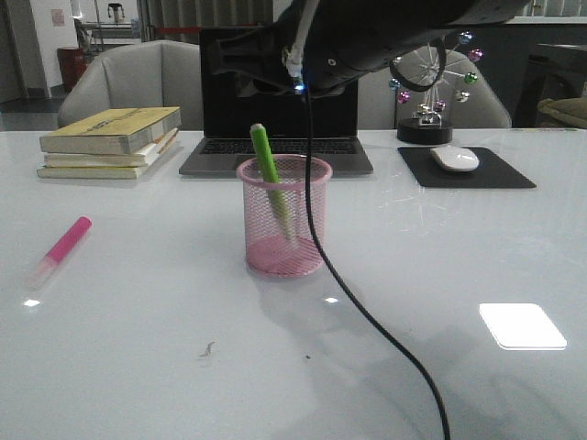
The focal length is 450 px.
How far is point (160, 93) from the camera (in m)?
1.25
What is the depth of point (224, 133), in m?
0.88
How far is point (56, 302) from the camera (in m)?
0.40
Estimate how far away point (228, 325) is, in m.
0.38
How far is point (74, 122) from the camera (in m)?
1.12
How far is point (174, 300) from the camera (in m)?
0.41
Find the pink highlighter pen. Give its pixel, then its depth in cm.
(62, 249), 46.3 cm
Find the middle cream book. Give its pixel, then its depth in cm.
(142, 156), 69.8 cm
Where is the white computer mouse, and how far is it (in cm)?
(449, 158), 70.3 cm
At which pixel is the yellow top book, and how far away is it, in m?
(82, 132), 0.726 m
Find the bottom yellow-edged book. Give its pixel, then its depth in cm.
(45, 171), 69.7 cm
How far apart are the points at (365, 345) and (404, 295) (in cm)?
7.9
